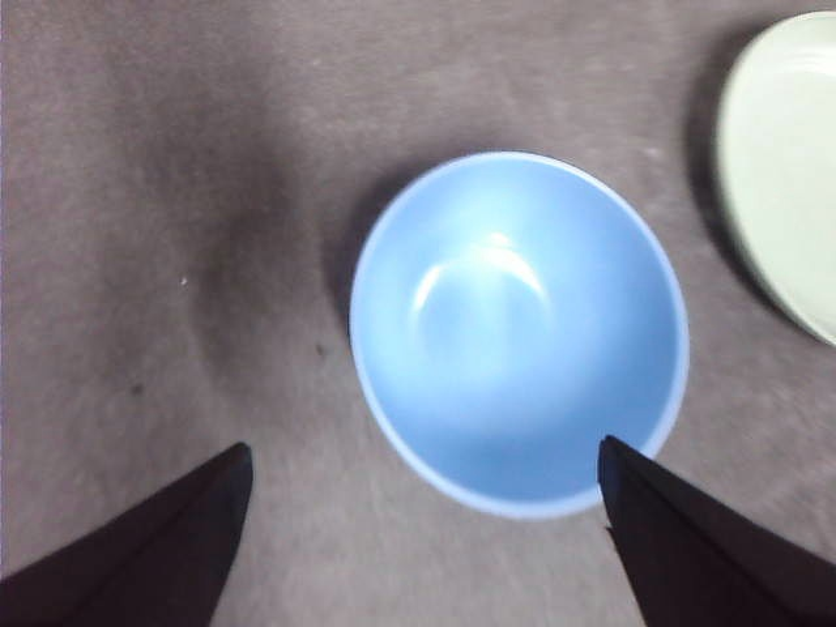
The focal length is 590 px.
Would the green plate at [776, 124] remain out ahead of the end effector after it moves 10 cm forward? yes
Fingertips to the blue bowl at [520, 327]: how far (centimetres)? 16.1
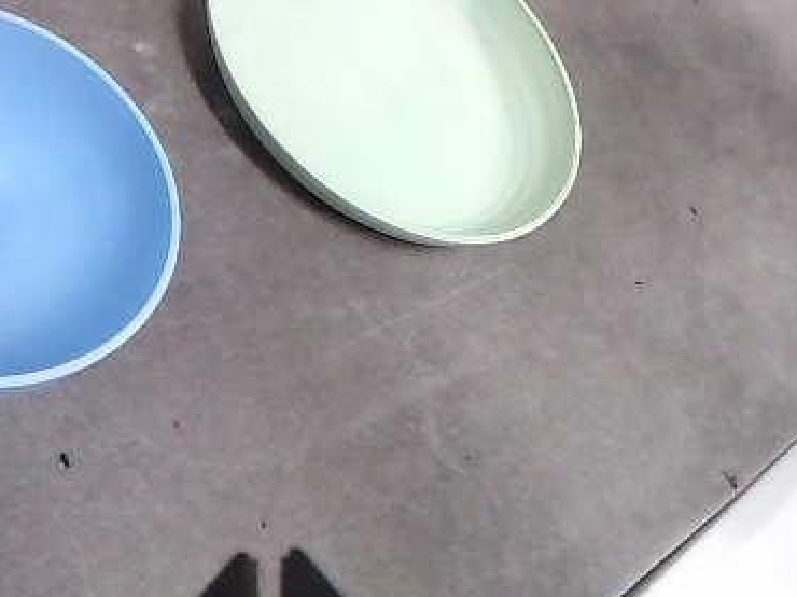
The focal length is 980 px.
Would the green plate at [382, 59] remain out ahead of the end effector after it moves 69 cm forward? no
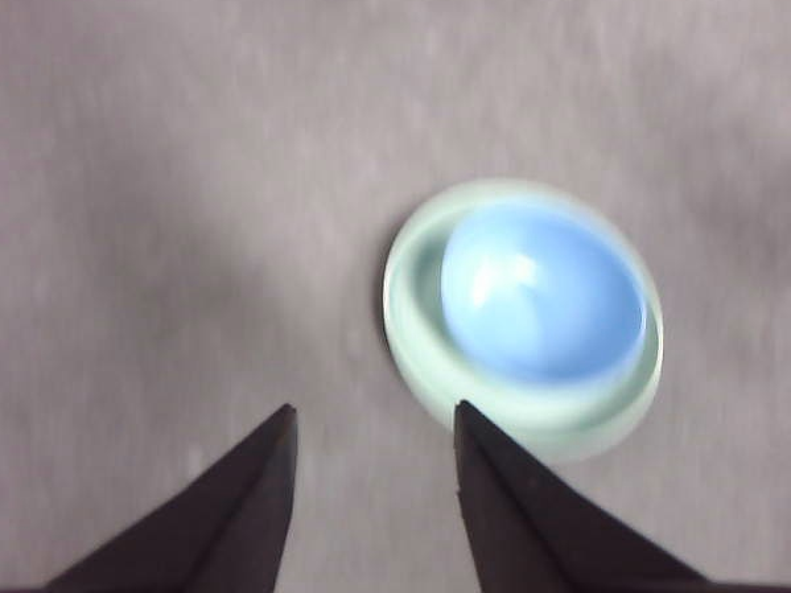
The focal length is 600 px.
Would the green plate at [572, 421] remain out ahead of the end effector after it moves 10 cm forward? yes
